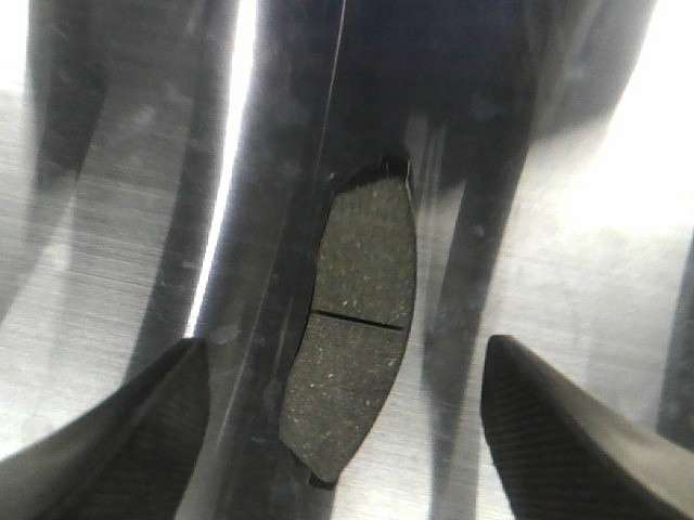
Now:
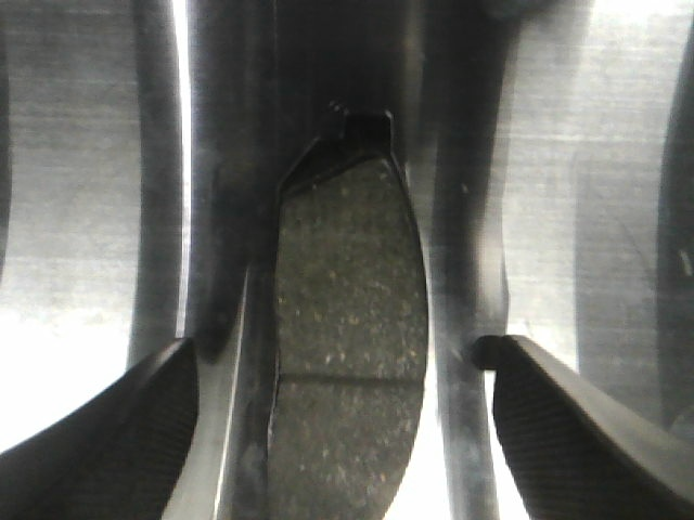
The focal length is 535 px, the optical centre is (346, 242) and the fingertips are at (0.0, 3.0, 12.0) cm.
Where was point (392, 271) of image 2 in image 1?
[396, 248]
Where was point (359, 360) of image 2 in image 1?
[365, 307]
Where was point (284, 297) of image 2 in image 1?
[324, 255]
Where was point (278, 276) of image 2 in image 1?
[323, 240]
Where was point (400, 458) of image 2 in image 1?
[384, 388]
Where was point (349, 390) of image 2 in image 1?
[355, 328]
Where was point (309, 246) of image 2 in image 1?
[347, 224]
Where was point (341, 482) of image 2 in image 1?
[337, 402]
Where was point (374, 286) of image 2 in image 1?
[383, 256]
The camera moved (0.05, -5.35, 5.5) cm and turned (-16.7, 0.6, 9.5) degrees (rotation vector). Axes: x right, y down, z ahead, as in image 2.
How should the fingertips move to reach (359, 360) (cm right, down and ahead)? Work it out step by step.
Match in image 1: (365, 307)
Lens distortion: small
Without the rotation = (365, 307) rotated by (16.7, -0.6, -9.5) degrees = (357, 147)
Disparity in y = 147 - 360 = -213 px
Pixels from centre = 147 - 242 = -95 px
Depth = (focal length * move down - pixels from centre * move ahead) / disparity = (535 * (-5.35) - (-95) * 5.5) / (-213) = (-2862.25 - (-522.5)) / (-213) = -2339.75 / (-213) = 11.0 cm
Right of the camera = (x - centre x) * depth / focal length = (359 - 346) * 11.0 / 535 = 0.3 cm
Down from the camera = (y - centre y) * depth / focal length = (360 - 242) * 11.0 / 535 = 2.4 cm
Offset = (right, down, depth) - fingertips = (0.3, 2.4, 11.0) - (0.0, 3.0, 12.0) = (0.3, -0.6, -1.0) cm
Would closing now pinch that exact spot? yes
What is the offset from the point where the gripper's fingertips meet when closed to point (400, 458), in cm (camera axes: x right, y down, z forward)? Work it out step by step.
Match in image 1: (384, 388)
Lens distortion: small
Without the rotation = (384, 388) rotated by (16.7, -0.6, -9.5) degrees = (387, 222)
Disparity in y = 222 - 458 = -236 px
Pixels from centre = 222 - 242 = -20 px
Depth = (focal length * move down - pixels from centre * move ahead) / disparity = (535 * (-5.35) - (-20) * 5.5) / (-236) = (-2862.25 - (-110)) / (-236) = -2752.25 / (-236) = 11.7 cm
Right of the camera = (x - centre x) * depth / focal length = (400 - 346) * 11.7 / 535 = 1.2 cm
Down from the camera = (y - centre y) * depth / focal length = (458 - 242) * 11.7 / 535 = 4.7 cm
Offset = (right, down, depth) - fingertips = (1.2, 4.7, 11.7) - (0.0, 3.0, 12.0) = (1.2, 1.7, -0.3) cm
Would closing now pinch that exact spot? maybe
